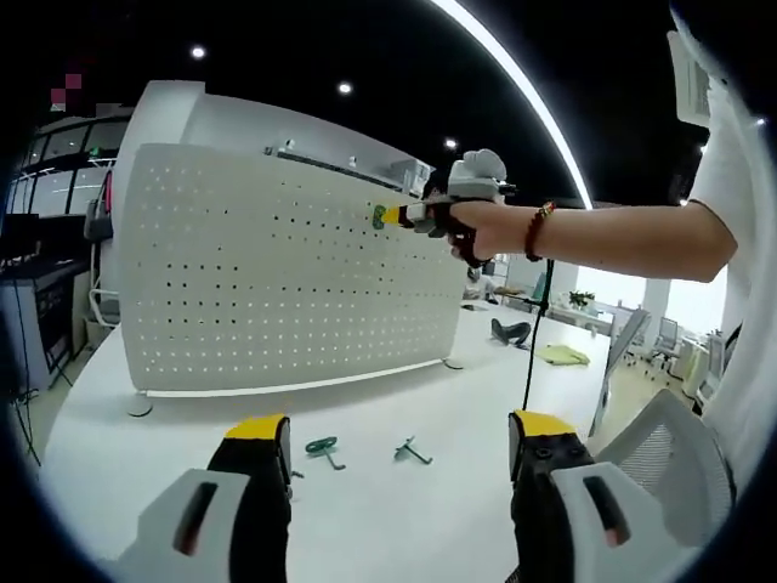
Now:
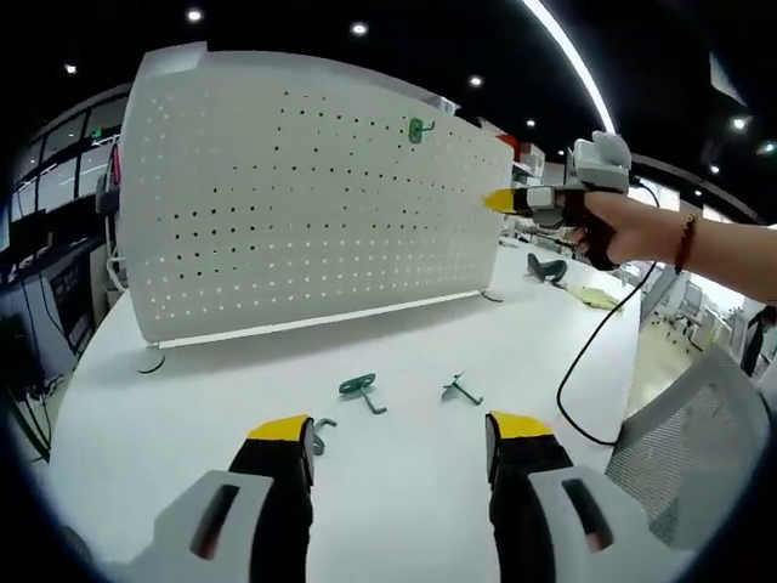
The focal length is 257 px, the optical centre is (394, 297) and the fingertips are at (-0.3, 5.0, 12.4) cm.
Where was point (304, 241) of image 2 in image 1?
[279, 301]
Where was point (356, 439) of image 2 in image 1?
[321, 492]
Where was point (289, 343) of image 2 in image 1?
[263, 404]
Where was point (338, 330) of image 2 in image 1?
[307, 397]
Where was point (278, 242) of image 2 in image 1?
[256, 301]
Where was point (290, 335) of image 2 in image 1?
[264, 398]
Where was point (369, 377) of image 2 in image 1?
[331, 439]
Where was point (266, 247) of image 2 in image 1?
[246, 305]
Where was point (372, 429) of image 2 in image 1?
[334, 484]
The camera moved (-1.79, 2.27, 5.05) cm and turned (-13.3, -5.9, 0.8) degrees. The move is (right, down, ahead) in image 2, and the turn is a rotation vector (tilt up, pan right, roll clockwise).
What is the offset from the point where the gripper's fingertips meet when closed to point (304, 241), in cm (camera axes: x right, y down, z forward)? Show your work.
In image 1: (279, 301)
Lens distortion: too large to triangulate
Depth: about 32.7 cm
Right of the camera: about -12.3 cm
Down from the camera: about -7.7 cm
From the fingertips = (right, down, depth) - fingertips = (-12.3, -7.7, 32.7) - (-0.3, 5.0, 12.4) = (-12.0, -12.7, 20.3) cm
Would closing now pinch that exact spot? no
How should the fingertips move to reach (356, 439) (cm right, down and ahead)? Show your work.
In image 1: (321, 492)
Lens distortion: too large to triangulate
Depth: about 21.0 cm
Right of the camera: about -3.6 cm
Down from the camera: about 13.0 cm
From the fingertips = (right, down, depth) - fingertips = (-3.6, 13.0, 21.0) - (-0.3, 5.0, 12.4) = (-3.3, 8.0, 8.6) cm
Would closing now pinch that exact spot? no
